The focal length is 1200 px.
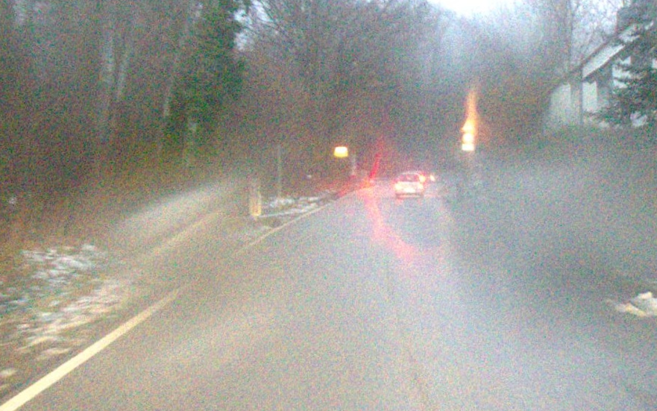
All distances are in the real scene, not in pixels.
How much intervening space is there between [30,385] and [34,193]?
16.8m

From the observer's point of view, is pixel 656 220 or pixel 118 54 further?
pixel 118 54

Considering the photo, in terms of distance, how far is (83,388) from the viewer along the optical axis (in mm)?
8582

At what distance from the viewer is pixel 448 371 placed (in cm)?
939

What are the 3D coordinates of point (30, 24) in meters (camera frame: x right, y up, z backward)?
(-4.96, 2.88, -20.02)

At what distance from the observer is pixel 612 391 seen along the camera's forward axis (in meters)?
8.69

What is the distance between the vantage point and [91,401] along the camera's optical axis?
8.04m

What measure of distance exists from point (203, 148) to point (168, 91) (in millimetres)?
6027

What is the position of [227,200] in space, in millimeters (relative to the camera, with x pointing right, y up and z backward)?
(-4202, 197, -50044)

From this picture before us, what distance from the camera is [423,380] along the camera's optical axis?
9123mm

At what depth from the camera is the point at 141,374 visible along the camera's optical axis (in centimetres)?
910

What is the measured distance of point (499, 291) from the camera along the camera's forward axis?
15518mm

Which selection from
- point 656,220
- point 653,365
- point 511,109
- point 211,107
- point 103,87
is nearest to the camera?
point 653,365

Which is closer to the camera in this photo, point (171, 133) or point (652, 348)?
point (652, 348)

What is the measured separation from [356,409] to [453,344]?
2978 millimetres

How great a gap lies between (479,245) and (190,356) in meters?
56.3

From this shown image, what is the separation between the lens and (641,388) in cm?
857

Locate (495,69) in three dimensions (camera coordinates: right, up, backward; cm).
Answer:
(904, 700, -6503)

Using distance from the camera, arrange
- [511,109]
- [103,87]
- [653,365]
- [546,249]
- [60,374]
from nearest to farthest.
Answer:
[60,374], [653,365], [546,249], [103,87], [511,109]

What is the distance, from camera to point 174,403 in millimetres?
7890

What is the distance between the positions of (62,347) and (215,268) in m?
8.65

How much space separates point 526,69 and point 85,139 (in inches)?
1665

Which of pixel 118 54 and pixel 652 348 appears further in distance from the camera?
pixel 118 54
